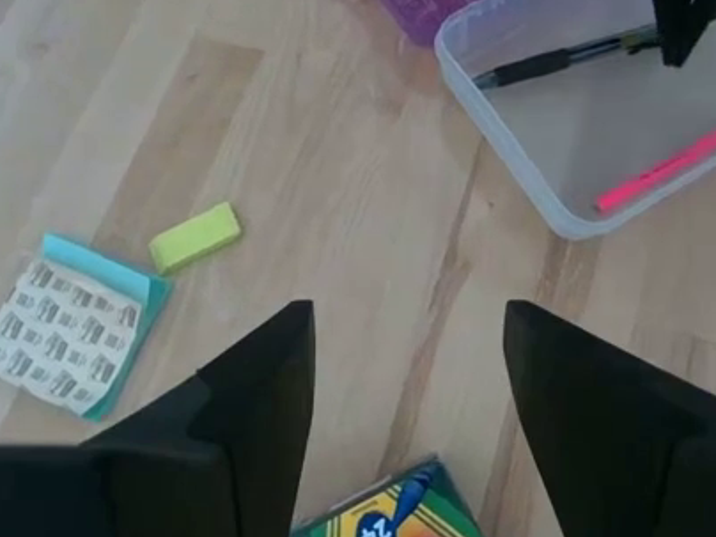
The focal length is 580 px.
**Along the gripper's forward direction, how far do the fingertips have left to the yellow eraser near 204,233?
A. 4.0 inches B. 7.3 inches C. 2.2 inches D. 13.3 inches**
B. 7.3 inches

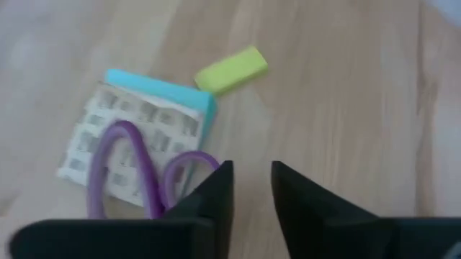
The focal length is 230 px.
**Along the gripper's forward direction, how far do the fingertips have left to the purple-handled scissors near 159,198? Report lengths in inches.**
0.5 inches

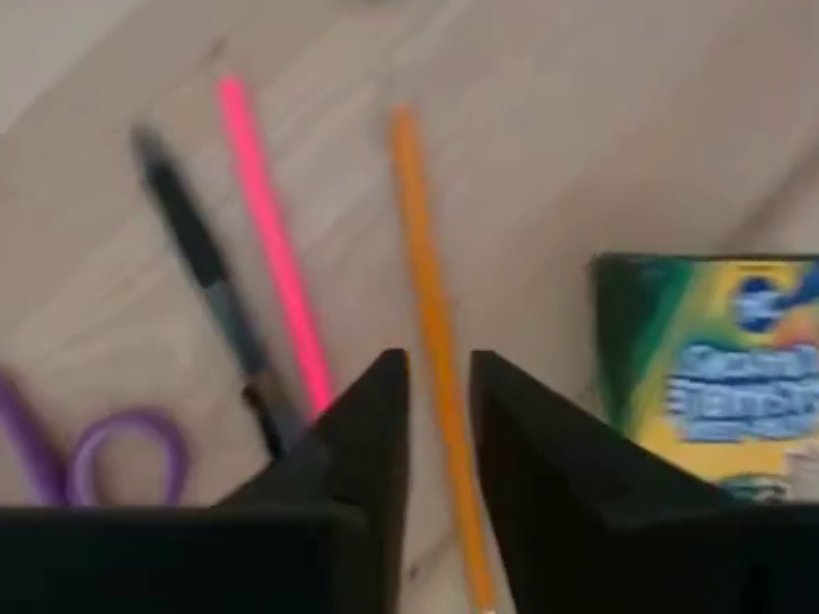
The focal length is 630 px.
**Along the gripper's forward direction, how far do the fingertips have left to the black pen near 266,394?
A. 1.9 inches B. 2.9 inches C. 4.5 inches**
B. 2.9 inches

